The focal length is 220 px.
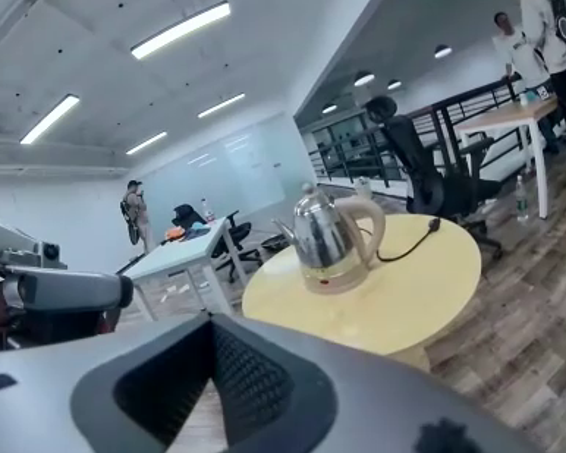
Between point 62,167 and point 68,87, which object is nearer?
point 68,87

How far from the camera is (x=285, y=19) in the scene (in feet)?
10.162

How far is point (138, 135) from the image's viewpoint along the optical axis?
15.706ft

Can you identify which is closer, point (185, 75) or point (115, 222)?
point (185, 75)

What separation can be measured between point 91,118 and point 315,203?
16.942 feet

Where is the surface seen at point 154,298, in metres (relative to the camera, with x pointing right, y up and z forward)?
(-1.638, -1.009, 2.550)

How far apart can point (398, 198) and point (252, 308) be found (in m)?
2.967

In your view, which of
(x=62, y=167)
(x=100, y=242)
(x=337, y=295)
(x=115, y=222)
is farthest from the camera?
(x=115, y=222)

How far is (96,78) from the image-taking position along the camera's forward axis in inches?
87.35

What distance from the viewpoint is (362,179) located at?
11.152 ft

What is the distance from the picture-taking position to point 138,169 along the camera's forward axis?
5.073 meters

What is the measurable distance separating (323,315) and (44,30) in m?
3.591

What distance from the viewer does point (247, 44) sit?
3.541 metres

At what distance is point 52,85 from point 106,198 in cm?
321.7

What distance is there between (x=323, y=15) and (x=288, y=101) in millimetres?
3307

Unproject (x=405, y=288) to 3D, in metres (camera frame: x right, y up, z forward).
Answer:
(0.241, -0.119, 0.431)

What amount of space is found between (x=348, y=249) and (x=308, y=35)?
3939 mm

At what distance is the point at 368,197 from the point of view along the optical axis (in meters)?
3.424

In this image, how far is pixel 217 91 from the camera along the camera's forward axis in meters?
4.924

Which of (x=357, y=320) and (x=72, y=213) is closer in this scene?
(x=357, y=320)

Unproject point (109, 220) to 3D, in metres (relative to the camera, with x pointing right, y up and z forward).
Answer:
(-4.151, 0.062, 4.262)

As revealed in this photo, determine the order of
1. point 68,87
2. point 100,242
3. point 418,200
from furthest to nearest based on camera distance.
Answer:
point 100,242
point 68,87
point 418,200

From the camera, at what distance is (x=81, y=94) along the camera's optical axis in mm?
2308
